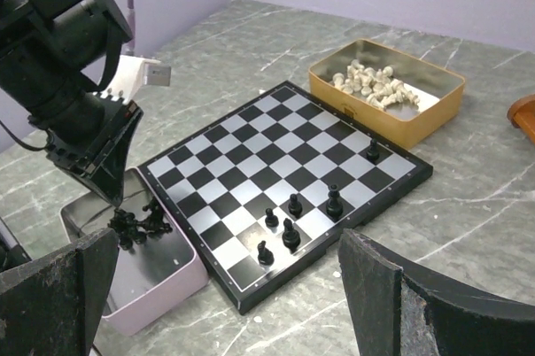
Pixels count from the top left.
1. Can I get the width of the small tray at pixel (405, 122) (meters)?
About 0.205 meters
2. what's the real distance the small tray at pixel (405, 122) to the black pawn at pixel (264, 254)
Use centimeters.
About 23.6 centimeters
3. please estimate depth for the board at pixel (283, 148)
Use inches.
About 20.7 inches
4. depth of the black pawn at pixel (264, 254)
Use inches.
About 16.1 inches
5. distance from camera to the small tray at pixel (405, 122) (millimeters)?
About 463 millimeters
